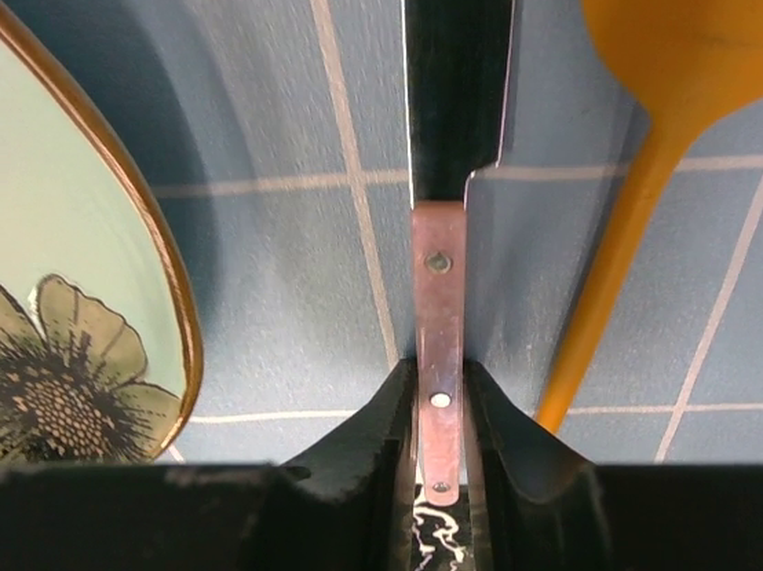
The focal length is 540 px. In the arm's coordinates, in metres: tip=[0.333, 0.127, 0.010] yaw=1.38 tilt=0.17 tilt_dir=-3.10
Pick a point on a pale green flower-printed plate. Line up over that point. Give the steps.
Pale green flower-printed plate: pixel (99, 326)
Where the gripper would land: (439, 371)
Gap right in the picture ≈ -0.078 m
Gap up in the picture ≈ 0.027 m
Picture right, in the arm's axes = (cos(yaw), sin(yaw)) = (cos(1.38), sin(1.38)) = (0.190, 0.982)
Picture up, in the arm's axes = (-sin(yaw), cos(yaw)) = (-0.982, 0.190)
Move = gap right × picture right + gap up × picture up = -0.078 × (0.190, 0.982) + 0.027 × (-0.982, 0.190) = (-0.041, -0.071) m
Target = tip + move = (0.333, 0.127) + (-0.041, -0.071) = (0.292, 0.056) m
Length of the move = √((-0.041)² + (-0.071)²) = 0.082 m
Already lined up (within 0.02 m)? 0.082 ≥ 0.02, so no
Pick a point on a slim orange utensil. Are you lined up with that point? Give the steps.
Slim orange utensil: pixel (703, 40)
Where the gripper would land: (439, 371)
Gap right in the picture ≈ 0.041 m
Gap up in the picture ≈ 0.089 m
Picture right, in the arm's axes = (cos(yaw), sin(yaw)) = (cos(1.38), sin(1.38)) = (0.190, 0.982)
Picture up, in the arm's axes = (-sin(yaw), cos(yaw)) = (-0.982, 0.190)
Move = gap right × picture right + gap up × picture up = 0.041 × (0.190, 0.982) + 0.089 × (-0.982, 0.190) = (-0.080, 0.057) m
Target = tip + move = (0.333, 0.127) + (-0.080, 0.057) = (0.253, 0.184) m
Length of the move = √((-0.080)² + 0.057²) = 0.098 m
Lined up (within 0.02 m)? 0.098 ≥ 0.02, so no
